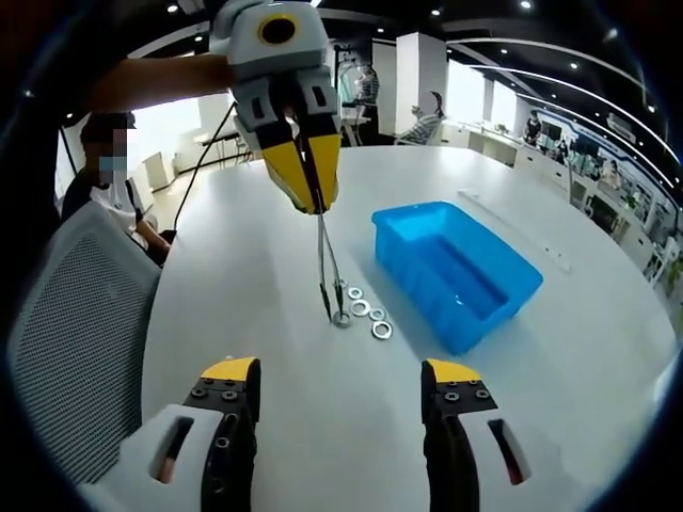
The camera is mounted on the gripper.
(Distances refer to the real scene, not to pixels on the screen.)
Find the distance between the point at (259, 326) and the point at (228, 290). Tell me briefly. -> Around 6.6 centimetres, point to point.
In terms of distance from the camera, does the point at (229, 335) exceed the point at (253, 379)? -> Yes.
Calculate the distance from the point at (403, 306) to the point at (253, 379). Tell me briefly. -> The distance is about 14.7 centimetres.
